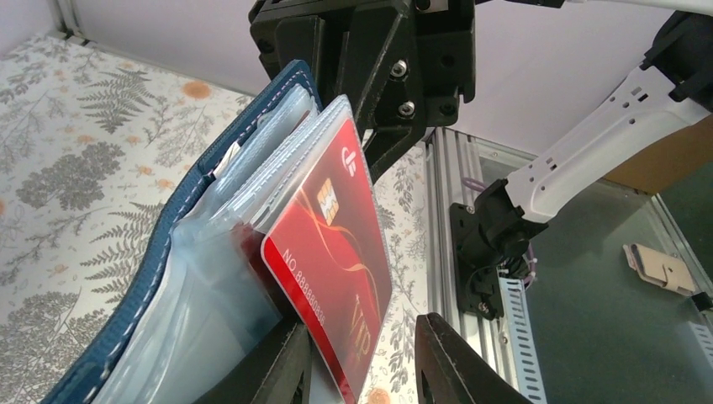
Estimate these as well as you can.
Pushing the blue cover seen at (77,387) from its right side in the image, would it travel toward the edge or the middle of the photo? The edge.
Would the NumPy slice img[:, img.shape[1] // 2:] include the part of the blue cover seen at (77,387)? No.
